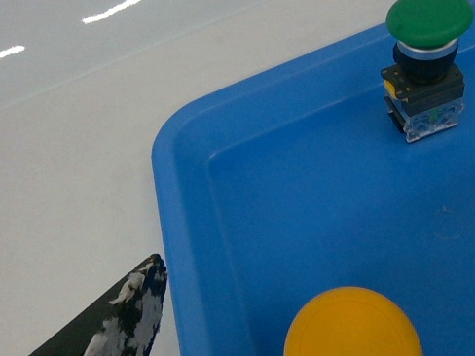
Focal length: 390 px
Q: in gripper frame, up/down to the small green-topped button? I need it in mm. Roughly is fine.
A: 43 mm up
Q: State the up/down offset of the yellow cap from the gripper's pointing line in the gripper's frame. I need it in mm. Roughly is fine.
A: 24 mm down
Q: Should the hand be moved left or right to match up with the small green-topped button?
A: right
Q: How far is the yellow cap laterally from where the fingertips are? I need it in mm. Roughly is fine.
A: 7 mm right
